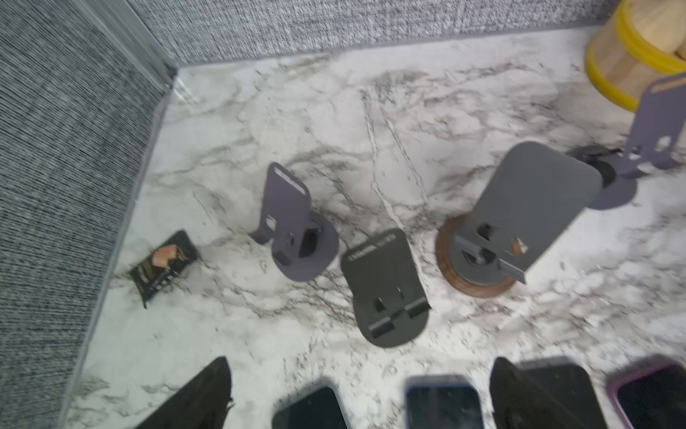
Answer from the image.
Operator: what depth is the spot at pixel column 238, row 411 at
In centimetres, please. Use a full sentence.
Robot: Along the camera's viewing axis, the spot at pixel column 238, row 411 is 27.6 centimetres out.
Operator: How far is the spot at pixel column 346, row 330 from me, looking through this camera? In centimetres, please. Use a full sentence.
Robot: The scene depth at the spot at pixel column 346, row 330 is 28.6 centimetres.
Operator: What's the camera's distance to the spot at pixel column 423, row 267? In centimetres, please. Use a full sentence.
Robot: The z-distance from the camera to the spot at pixel column 423, row 267 is 29.6 centimetres.
Operator: What distance separates the spot at pixel column 298, row 78 from the camera? In centimetres, please. Use a full sentence.
Robot: The distance between the camera and the spot at pixel column 298, row 78 comes out to 42.7 centimetres.
